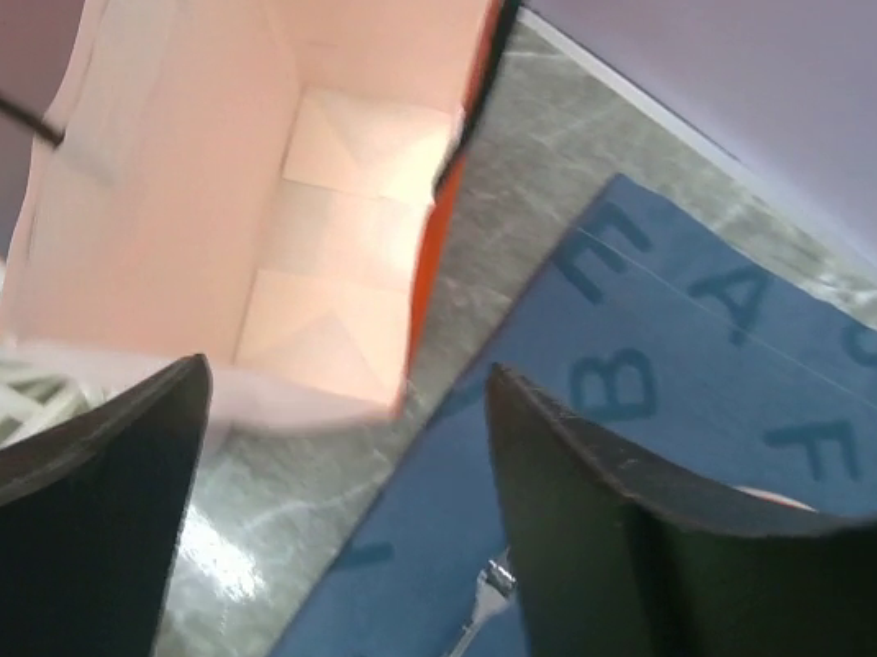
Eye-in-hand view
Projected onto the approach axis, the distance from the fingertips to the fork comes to 3.7 centimeters.
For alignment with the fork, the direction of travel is right.
